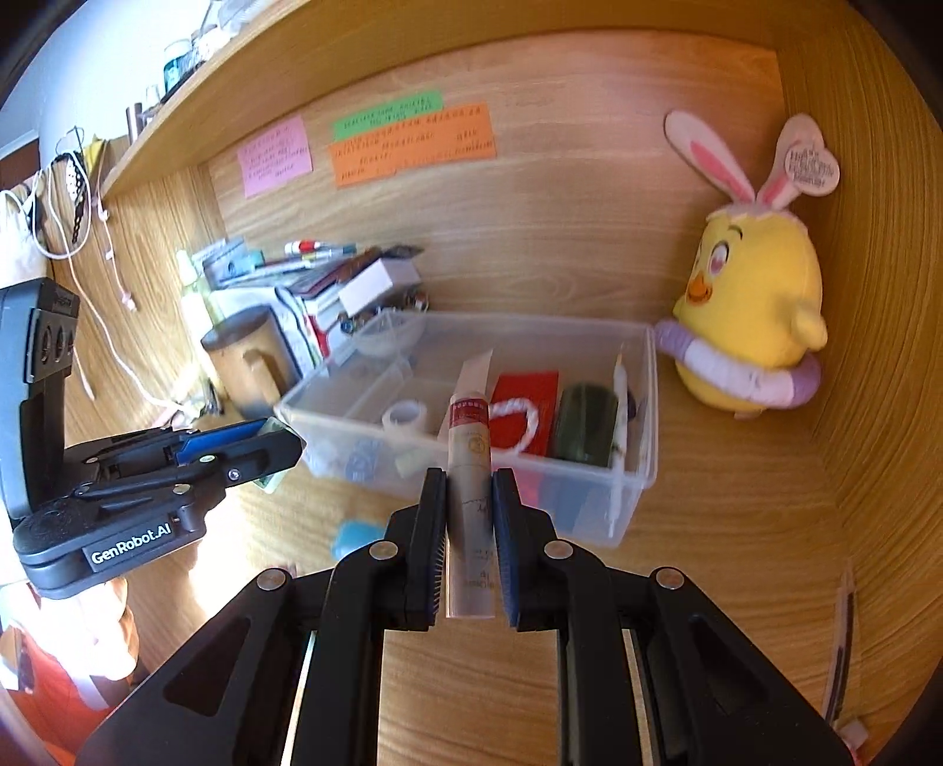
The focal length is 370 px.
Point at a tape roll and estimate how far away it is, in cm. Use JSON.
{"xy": [407, 416], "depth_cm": 30.7}
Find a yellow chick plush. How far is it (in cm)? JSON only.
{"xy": [744, 333], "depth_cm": 20.0}
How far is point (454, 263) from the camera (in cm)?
41.5
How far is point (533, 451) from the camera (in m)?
0.24
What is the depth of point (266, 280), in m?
0.36
